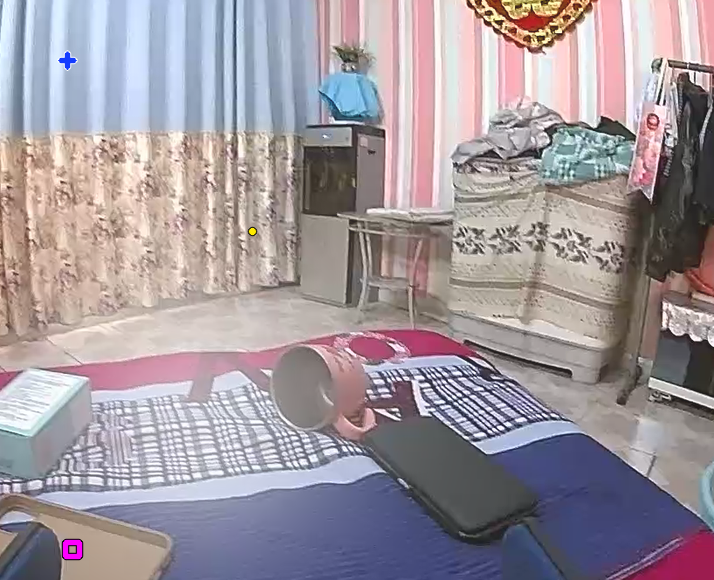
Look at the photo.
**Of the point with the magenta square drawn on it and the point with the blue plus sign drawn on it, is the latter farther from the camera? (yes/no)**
Yes

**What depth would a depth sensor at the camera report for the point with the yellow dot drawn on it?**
3.09 metres

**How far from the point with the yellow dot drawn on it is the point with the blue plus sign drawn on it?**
1.44 metres

